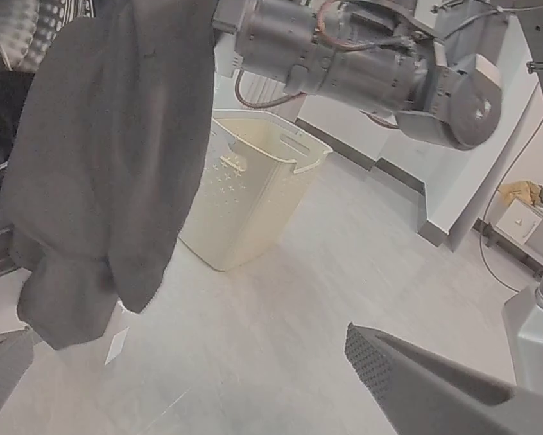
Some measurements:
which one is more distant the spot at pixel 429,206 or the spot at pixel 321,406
spot at pixel 429,206
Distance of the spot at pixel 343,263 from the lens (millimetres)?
1208
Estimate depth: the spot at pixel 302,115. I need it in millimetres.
2638
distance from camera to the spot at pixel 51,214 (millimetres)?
255
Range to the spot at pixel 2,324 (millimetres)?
357
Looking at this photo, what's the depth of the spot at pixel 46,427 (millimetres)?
383
